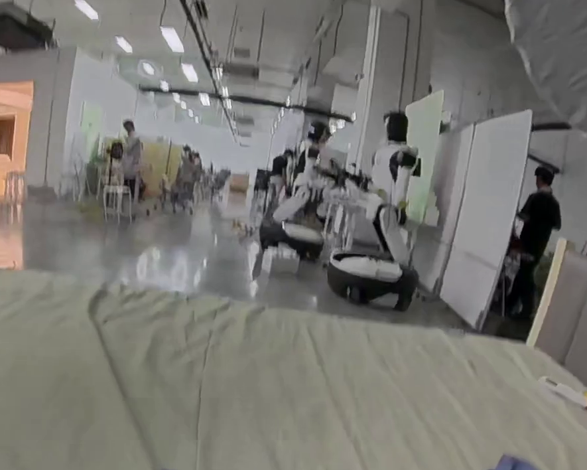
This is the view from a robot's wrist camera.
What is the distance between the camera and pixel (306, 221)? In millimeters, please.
approximately 4592 millimeters
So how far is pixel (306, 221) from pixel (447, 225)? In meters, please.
approximately 1.658 meters
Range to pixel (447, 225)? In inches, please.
approximately 146.5 inches
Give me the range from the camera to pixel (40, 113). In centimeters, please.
approximately 551.5 centimeters
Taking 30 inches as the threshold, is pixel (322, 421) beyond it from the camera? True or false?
false
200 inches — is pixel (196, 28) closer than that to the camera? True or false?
false
